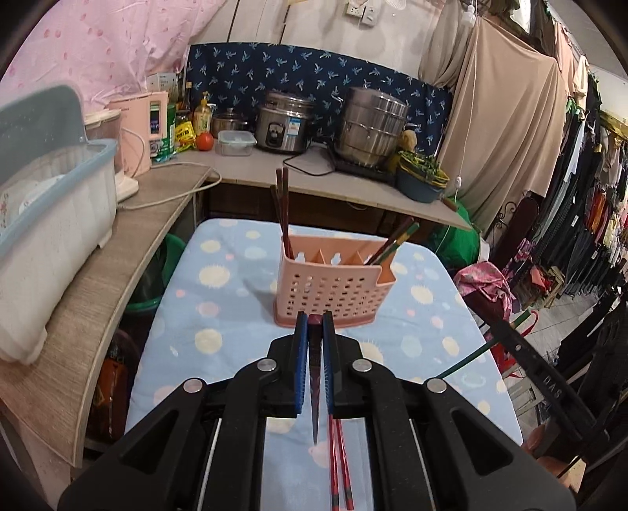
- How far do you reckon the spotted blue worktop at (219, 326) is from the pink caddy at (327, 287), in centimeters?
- 18.8cm
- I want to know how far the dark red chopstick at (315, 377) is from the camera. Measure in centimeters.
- 11.9cm
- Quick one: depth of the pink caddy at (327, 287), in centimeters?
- 34.1cm
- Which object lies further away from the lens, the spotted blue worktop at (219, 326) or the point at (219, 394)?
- the spotted blue worktop at (219, 326)
